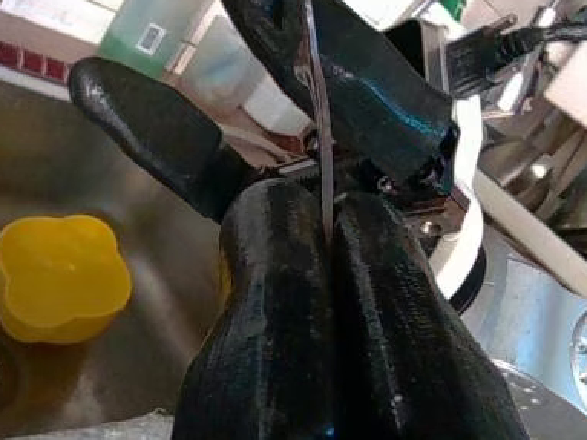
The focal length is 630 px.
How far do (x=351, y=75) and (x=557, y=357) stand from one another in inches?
5.78

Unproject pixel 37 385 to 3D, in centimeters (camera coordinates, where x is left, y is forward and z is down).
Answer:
(18.4, 44.0, 11.9)

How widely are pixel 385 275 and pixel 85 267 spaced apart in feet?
1.480

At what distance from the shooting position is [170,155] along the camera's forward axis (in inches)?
7.74

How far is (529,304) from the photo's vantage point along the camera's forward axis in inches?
9.19

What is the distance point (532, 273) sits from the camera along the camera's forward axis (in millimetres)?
240

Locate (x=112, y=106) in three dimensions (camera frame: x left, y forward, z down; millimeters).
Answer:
(55, 184, -34)

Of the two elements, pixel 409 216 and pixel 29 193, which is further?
pixel 29 193

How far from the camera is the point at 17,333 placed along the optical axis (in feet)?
1.364

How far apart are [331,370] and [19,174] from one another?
0.494m

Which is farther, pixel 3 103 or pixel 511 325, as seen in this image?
pixel 3 103

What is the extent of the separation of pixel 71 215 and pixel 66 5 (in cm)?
18.6

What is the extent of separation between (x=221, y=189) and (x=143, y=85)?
43 millimetres

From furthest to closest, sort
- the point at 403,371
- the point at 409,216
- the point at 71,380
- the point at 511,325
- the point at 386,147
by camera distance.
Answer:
the point at 71,380
the point at 511,325
the point at 409,216
the point at 386,147
the point at 403,371

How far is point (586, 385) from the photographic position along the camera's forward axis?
0.226m

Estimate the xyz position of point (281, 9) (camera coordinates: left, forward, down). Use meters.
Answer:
(0.003, 0.130, -0.045)

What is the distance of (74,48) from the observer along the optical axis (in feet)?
1.738

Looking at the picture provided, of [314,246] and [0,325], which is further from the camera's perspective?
[0,325]

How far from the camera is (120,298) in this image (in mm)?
483

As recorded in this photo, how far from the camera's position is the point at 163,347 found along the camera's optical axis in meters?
0.537

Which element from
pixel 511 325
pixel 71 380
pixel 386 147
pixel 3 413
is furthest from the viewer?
pixel 71 380

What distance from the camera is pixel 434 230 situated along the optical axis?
0.637 ft

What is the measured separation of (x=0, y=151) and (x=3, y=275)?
108mm
